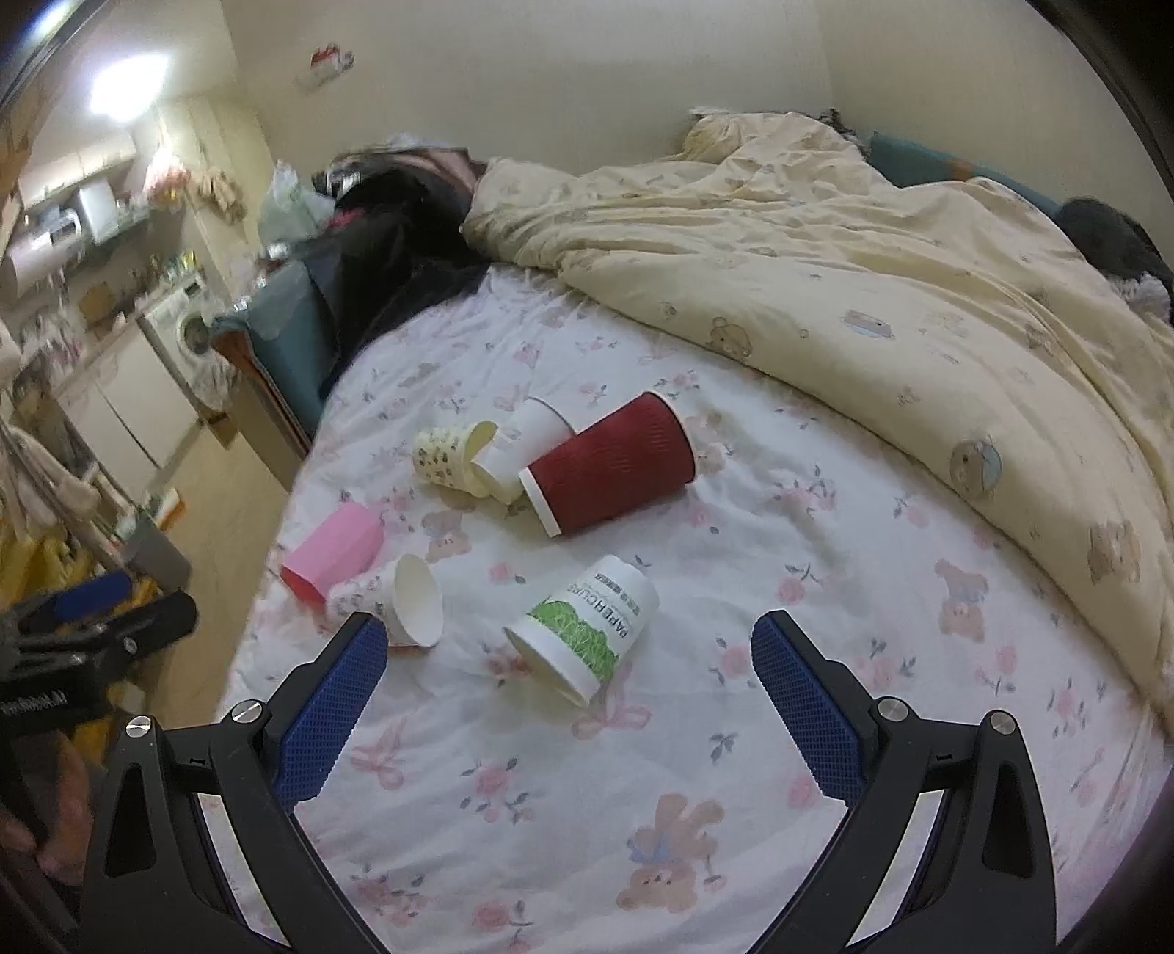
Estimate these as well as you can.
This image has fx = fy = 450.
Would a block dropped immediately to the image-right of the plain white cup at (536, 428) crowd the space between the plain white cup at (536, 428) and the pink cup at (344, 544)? no
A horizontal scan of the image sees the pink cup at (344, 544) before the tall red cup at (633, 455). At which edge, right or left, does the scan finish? right
